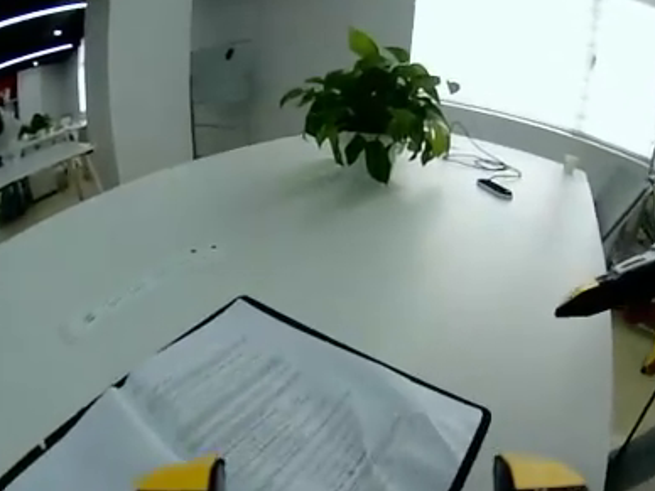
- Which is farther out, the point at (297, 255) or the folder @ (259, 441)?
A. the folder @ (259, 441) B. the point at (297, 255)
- B.
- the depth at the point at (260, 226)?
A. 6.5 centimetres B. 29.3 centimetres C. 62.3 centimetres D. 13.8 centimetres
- C.
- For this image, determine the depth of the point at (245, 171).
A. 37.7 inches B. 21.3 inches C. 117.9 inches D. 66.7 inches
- A.
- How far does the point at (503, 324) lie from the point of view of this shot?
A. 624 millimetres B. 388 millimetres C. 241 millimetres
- B.
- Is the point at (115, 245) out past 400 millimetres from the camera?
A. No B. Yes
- B.
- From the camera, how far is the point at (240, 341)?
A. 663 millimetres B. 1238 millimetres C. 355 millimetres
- C.
